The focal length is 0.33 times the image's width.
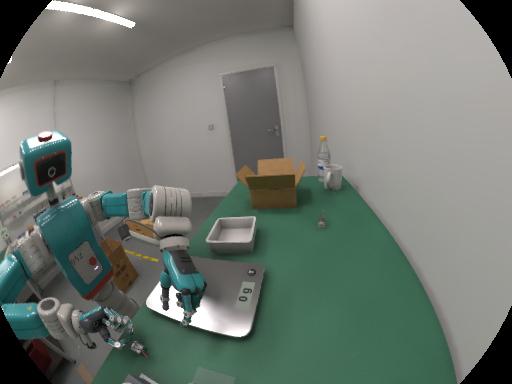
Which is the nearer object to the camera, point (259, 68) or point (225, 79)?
point (259, 68)

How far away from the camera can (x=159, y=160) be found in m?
2.92

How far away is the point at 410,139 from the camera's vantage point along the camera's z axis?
26.4 centimetres

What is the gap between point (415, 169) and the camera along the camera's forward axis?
261 mm

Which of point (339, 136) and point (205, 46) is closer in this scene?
point (339, 136)

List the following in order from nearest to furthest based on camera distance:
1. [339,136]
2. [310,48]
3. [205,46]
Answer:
[339,136] → [310,48] → [205,46]

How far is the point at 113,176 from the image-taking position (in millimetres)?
2289

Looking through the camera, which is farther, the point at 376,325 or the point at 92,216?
the point at 92,216

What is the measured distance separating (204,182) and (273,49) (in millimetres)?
2497

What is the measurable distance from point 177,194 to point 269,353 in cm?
27.6

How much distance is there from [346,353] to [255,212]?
19.38 inches

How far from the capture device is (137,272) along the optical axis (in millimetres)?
1233

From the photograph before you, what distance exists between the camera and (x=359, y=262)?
30.0 centimetres

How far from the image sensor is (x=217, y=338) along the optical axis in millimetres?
194

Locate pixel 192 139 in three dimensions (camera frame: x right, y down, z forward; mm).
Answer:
(-1081, -894, 2640)

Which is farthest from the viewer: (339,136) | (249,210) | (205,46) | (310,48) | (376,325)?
(205,46)

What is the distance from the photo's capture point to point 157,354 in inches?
5.83

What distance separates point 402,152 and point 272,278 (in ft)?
1.44

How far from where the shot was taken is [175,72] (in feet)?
7.21

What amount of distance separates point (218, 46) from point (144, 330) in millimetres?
3133

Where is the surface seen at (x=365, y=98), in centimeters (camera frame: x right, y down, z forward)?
(39.6, -33.8, 45.5)

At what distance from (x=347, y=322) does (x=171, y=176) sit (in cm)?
338.7

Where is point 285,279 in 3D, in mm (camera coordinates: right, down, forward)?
(59, 175, 303)
